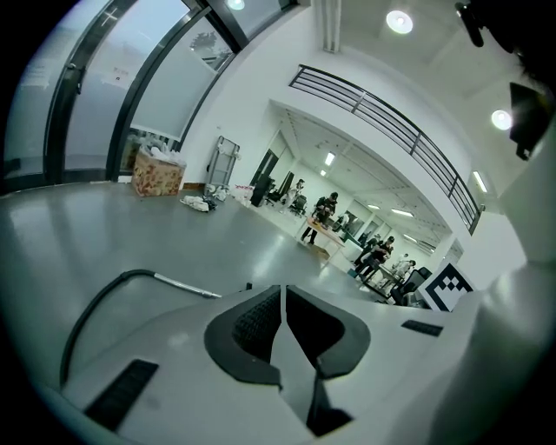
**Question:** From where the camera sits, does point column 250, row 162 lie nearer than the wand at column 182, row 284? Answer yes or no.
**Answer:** No.

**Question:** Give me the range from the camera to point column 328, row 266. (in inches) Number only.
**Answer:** 96.3

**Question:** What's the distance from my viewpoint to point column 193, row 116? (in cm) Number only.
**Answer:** 147.6

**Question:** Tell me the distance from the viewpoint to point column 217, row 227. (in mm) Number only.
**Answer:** 1629

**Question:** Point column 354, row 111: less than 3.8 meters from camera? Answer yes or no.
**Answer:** Yes.

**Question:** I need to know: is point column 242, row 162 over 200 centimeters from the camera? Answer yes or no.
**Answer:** Yes.

